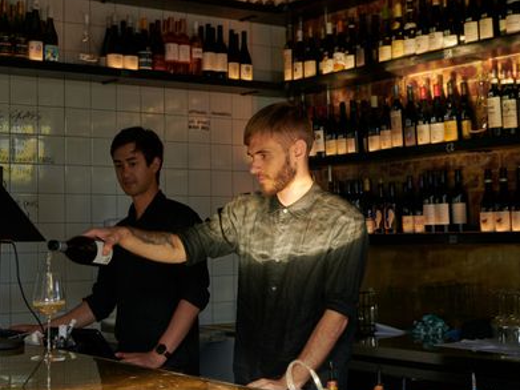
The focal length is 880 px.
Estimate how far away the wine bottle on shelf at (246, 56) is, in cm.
494.5
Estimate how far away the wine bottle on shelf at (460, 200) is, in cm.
406.2
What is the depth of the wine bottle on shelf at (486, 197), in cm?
399.6
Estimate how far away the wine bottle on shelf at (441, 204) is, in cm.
409.8
